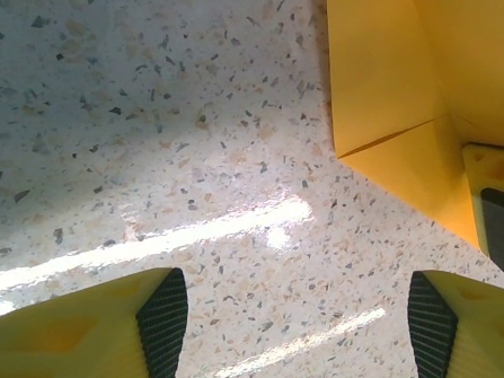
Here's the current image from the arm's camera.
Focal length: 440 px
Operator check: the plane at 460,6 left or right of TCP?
right
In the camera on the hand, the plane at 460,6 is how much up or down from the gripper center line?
up: 45 mm
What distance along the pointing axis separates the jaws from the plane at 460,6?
approximately 72 mm
